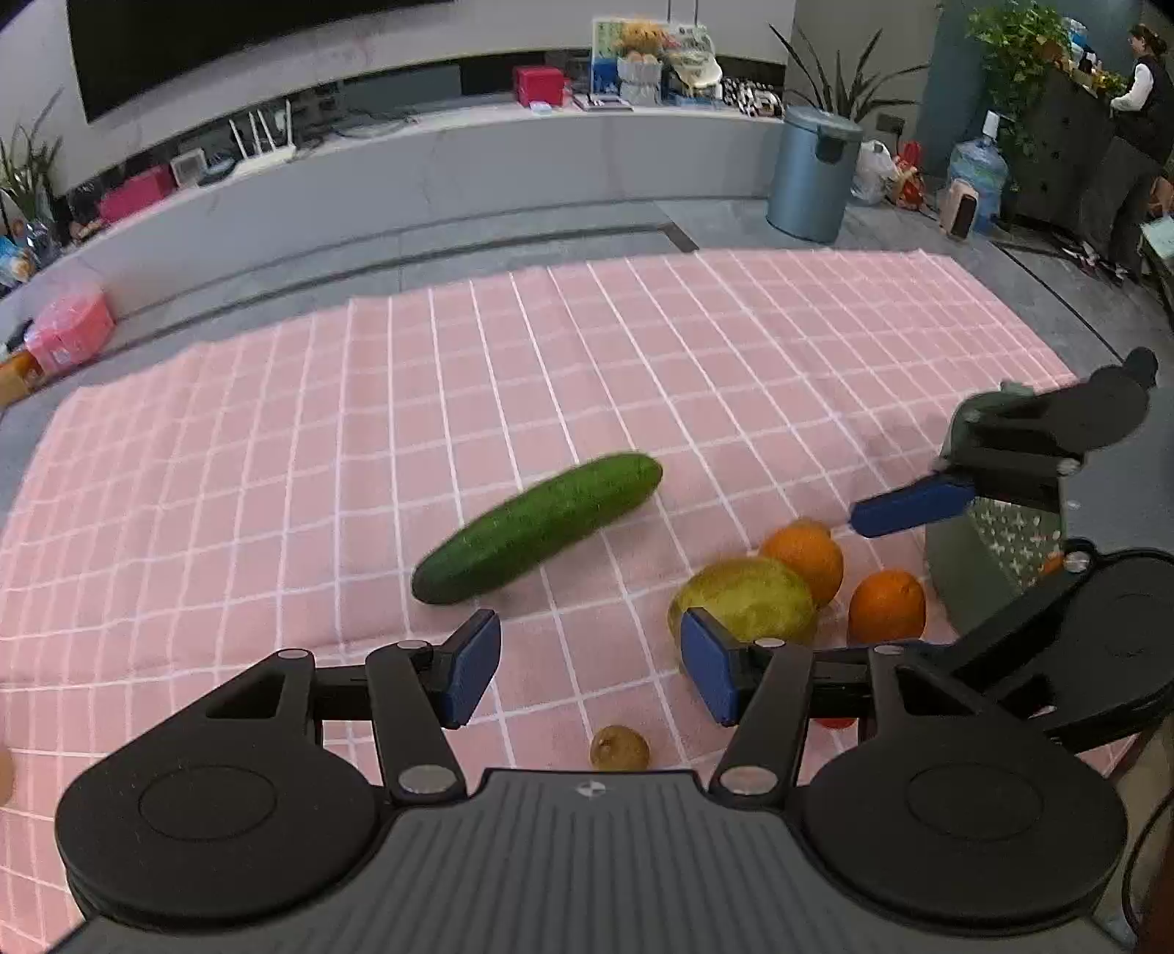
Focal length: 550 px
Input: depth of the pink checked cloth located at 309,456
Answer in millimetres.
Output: Close to 352 millimetres.
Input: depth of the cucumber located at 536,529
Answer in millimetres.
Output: Close to 282 millimetres.
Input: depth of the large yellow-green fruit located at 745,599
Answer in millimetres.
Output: Close to 223 millimetres.
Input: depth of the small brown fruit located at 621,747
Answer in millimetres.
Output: Close to 223 millimetres.
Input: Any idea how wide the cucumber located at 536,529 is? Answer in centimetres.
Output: 3.7 centimetres, roughly.
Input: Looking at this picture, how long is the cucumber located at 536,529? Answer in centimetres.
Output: It measures roughly 15.4 centimetres.
